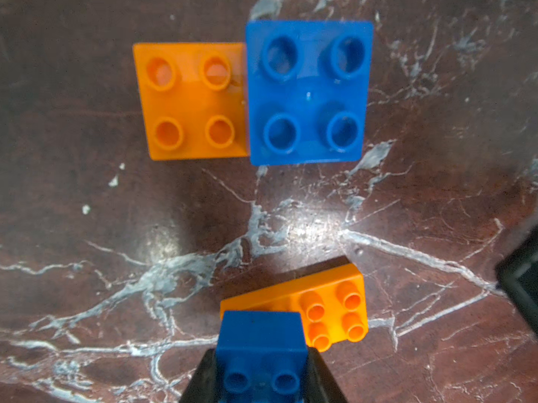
i wonder if the blue brick at (309,60) is wider than 1.3 cm
Reply YES or NO. YES
Now find how far the blue brick at (309,60) is from the orange square brick at (191,77). Report lengths in centimeters. Roughly is fine. ~4 cm
What is the distance between the camera and the blue brick at (309,60)? Report lengths in centimeters. Roughly is fine. ~6 cm
what is distance of the orange square brick at (191,77) to the camera
Report lengths in centimeters. Roughly is fine. ~8 cm
